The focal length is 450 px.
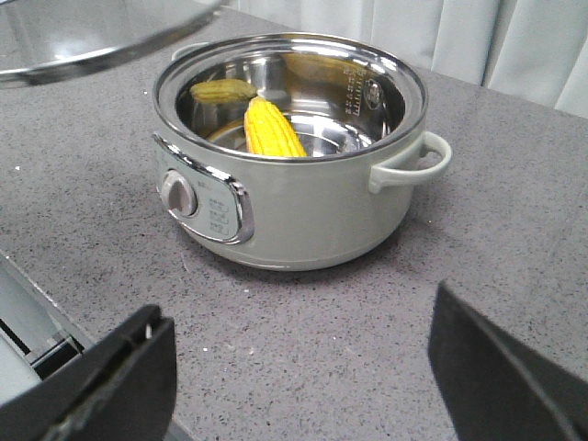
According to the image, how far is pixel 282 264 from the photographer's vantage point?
14.79 inches

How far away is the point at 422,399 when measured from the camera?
1.078 feet

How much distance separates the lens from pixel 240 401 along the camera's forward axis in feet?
1.06

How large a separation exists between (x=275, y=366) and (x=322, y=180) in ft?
0.48

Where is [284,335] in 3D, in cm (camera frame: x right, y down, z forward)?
(-0.6, 10.2, 36.5)

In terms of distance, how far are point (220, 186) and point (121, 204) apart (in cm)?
20.0

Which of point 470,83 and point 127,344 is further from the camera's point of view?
point 470,83

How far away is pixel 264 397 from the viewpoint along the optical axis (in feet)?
1.07

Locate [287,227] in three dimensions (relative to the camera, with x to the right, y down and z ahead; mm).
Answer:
(-3, 14, 350)

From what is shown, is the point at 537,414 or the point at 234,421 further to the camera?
the point at 234,421

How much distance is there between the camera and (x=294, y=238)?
35.8cm

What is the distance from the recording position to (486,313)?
385 mm

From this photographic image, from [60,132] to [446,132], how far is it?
0.51 metres

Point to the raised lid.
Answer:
(84, 37)

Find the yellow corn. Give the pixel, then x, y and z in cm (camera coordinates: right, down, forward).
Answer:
(272, 129), at (-1.8, -7.6, 42.4)

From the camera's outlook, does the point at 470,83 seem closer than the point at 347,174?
No

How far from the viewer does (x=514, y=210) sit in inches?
19.20

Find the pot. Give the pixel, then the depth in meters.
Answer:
(295, 211), 0.340 meters

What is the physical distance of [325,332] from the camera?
1.209ft

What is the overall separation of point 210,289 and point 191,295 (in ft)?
0.06
